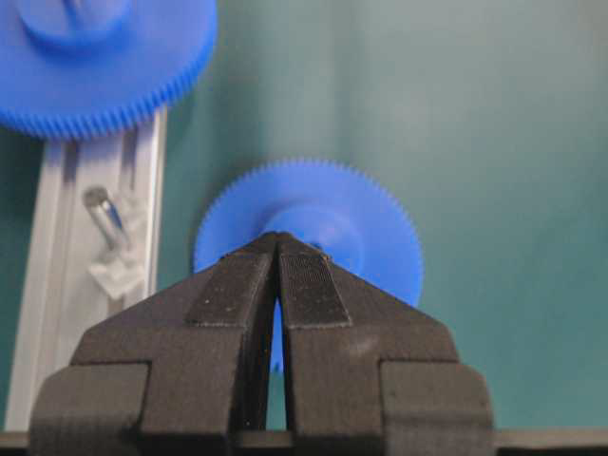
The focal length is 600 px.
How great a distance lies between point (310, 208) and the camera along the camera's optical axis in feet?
1.069

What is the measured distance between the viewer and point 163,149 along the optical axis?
34.6cm

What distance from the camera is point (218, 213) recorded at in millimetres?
323

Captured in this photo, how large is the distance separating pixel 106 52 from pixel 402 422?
28.7cm

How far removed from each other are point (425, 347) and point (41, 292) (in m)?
0.241

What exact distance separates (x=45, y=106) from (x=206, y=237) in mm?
104

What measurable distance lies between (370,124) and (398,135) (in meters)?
0.018

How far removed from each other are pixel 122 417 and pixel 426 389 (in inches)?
1.63

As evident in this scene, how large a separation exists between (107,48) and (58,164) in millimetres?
66

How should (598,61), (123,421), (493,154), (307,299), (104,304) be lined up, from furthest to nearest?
(598,61) > (493,154) > (104,304) > (307,299) > (123,421)

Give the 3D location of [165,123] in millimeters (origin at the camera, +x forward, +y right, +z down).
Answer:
(355, -75, -59)

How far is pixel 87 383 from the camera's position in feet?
0.286

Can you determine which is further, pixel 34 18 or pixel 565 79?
pixel 565 79

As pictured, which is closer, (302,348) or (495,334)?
(302,348)

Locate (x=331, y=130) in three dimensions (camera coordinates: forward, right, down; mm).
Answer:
(365, 23, -57)

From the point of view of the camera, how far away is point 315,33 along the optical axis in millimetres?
402

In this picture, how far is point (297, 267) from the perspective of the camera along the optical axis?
5.04 inches

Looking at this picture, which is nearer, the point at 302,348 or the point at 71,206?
the point at 302,348

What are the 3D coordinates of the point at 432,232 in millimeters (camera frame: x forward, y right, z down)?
(337, 78, 4)

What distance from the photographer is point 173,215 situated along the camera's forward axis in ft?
1.088

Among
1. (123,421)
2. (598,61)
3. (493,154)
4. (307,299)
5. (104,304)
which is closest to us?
(123,421)

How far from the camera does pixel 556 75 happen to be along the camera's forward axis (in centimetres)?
39.9

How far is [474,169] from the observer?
1.177ft
